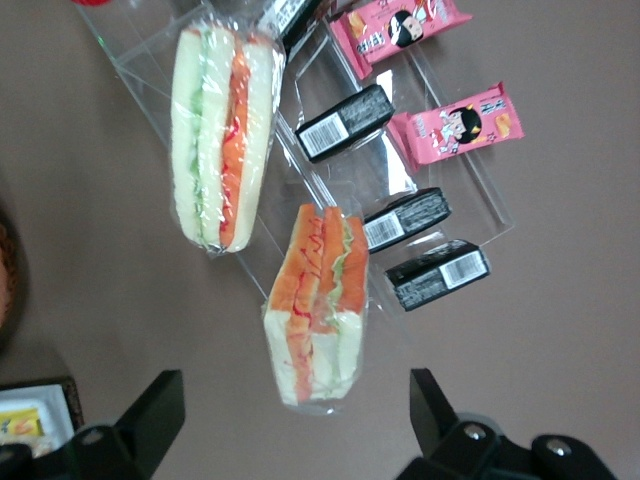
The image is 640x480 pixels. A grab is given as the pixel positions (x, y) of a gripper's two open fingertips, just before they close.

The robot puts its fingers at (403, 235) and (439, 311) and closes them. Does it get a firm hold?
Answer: Yes

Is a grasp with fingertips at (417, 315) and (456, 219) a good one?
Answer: Yes

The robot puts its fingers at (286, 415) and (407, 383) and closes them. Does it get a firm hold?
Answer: No

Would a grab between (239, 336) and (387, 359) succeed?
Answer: Yes

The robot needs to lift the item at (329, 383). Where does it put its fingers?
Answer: [[247, 336], [382, 346]]

